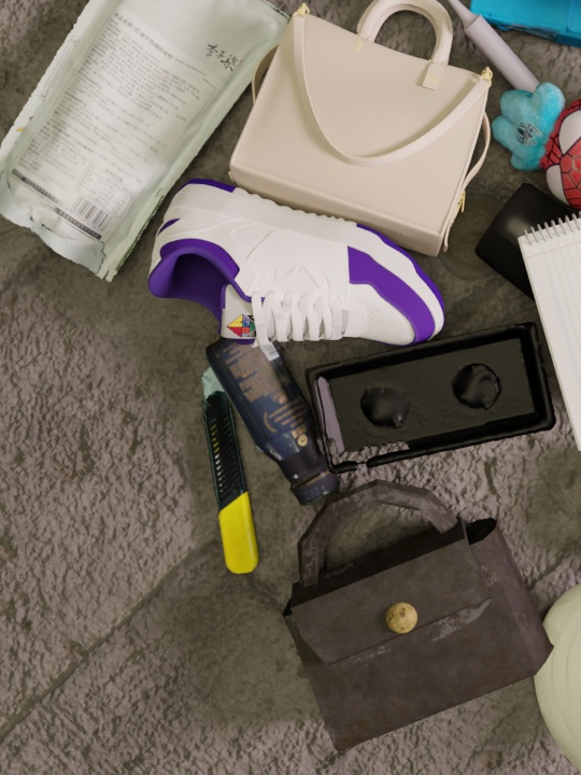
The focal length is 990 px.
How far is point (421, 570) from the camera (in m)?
0.776
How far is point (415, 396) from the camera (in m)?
0.789
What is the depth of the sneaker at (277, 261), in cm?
78.5
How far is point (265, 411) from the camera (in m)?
0.807
